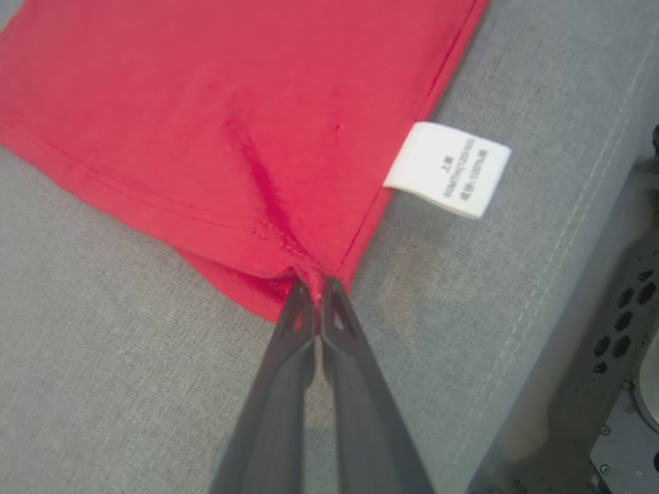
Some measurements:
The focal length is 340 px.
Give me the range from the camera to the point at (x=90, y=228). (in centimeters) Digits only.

17.7

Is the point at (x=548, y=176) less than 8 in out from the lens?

Yes

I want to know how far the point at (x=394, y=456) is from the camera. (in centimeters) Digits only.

5.4

